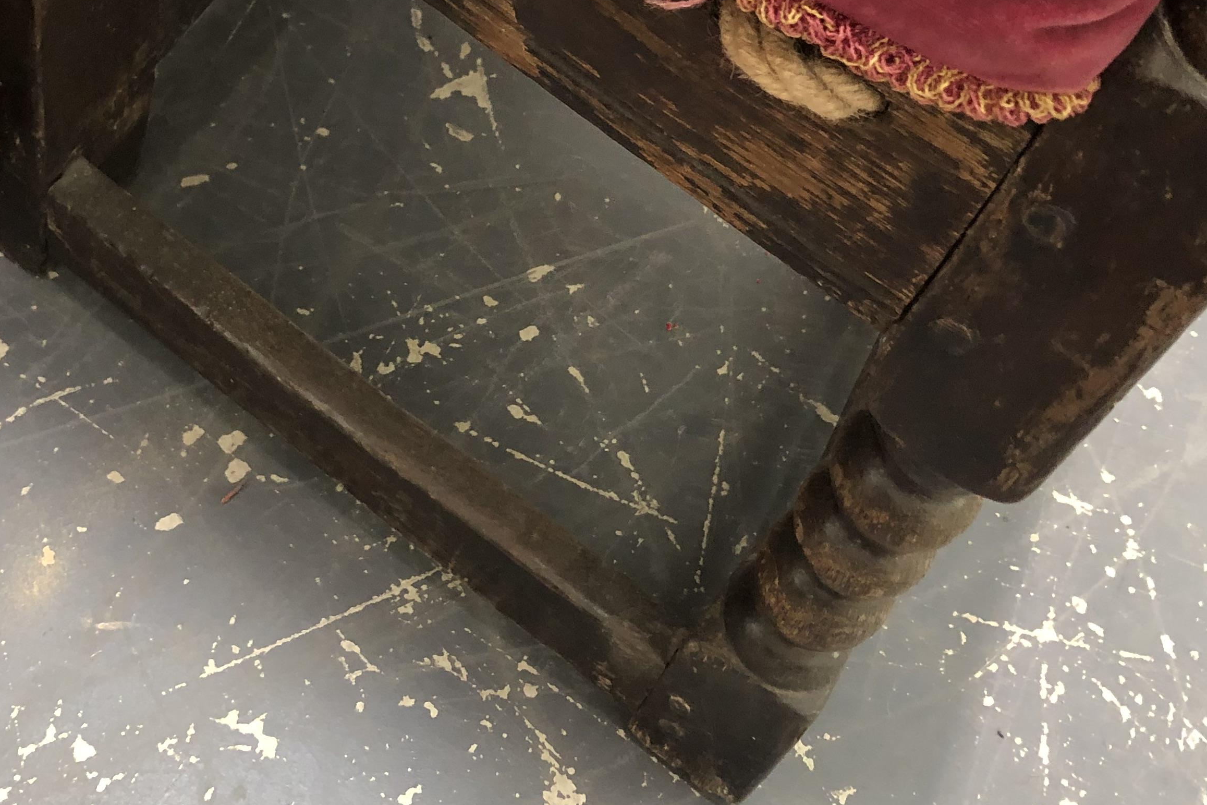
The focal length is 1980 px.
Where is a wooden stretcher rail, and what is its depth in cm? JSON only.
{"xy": [362, 435], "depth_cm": 82.9}
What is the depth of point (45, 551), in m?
0.855
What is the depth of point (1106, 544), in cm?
95.1
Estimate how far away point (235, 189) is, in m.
0.976
